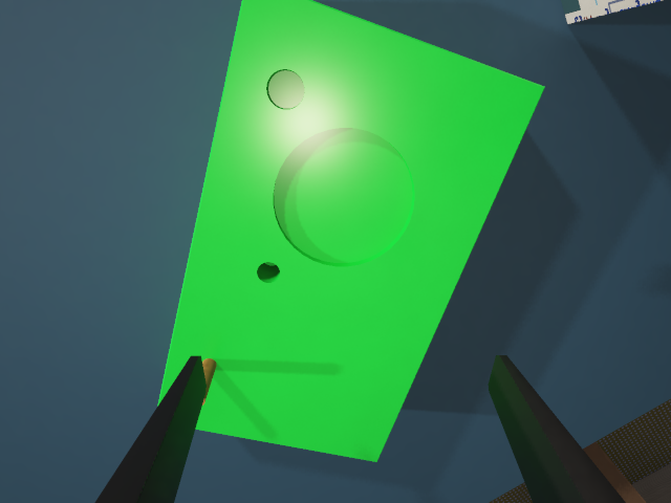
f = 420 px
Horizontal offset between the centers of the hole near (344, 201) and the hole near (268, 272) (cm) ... 4.2
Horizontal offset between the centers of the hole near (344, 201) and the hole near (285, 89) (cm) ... 4.4
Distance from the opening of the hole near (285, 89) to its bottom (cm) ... 0.9
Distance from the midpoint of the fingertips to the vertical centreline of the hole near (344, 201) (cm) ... 4.0
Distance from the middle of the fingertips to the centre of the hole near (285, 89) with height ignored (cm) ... 8.1
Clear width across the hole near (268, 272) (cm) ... 0.9
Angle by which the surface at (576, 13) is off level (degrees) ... 90
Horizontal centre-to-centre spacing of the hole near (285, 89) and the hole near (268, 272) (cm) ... 6.9
